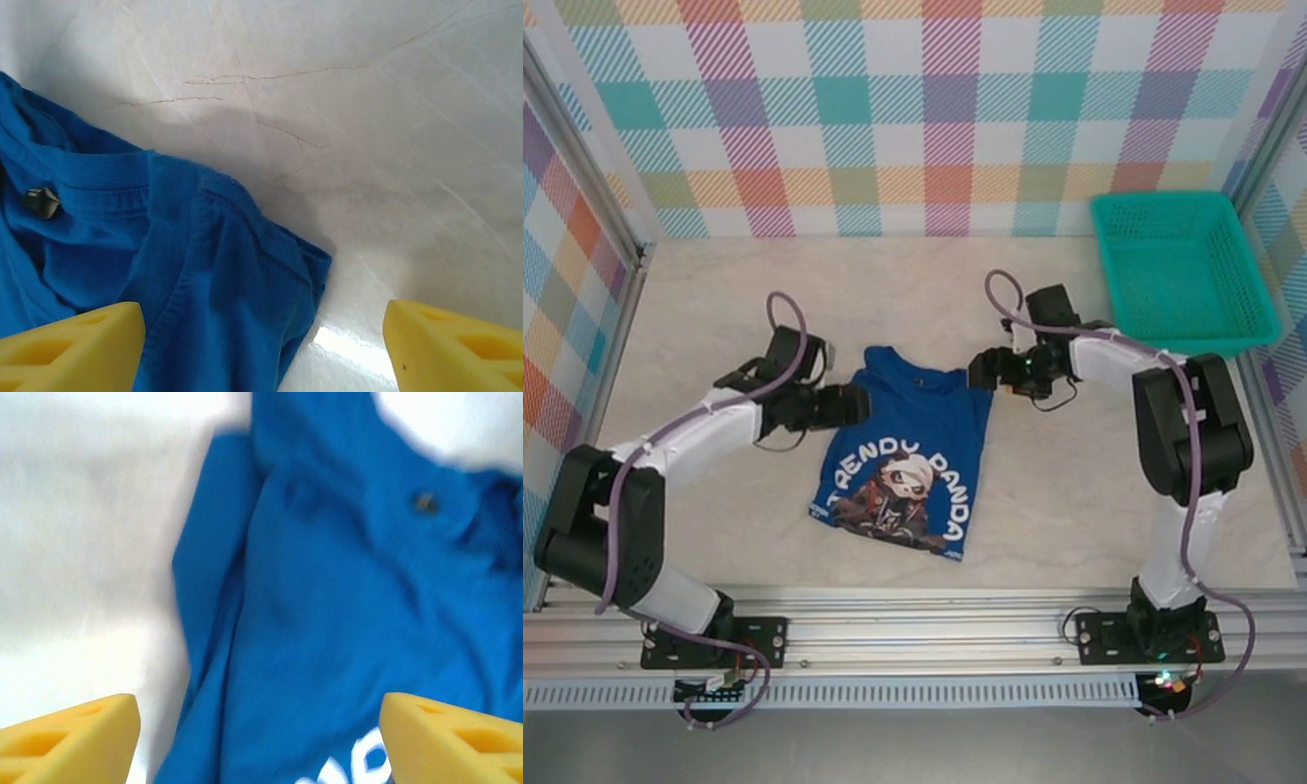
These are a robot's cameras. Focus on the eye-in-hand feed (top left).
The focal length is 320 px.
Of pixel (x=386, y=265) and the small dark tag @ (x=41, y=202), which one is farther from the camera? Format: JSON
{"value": "small dark tag @ (x=41, y=202)"}
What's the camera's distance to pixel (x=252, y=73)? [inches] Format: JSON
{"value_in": 4.6}
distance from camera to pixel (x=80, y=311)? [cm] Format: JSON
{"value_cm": 13.5}
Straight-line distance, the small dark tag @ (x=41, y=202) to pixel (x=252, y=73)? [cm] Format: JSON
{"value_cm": 11.0}
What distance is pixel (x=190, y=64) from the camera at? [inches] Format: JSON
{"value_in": 5.2}
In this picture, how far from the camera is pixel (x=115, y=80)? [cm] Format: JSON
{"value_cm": 15.7}
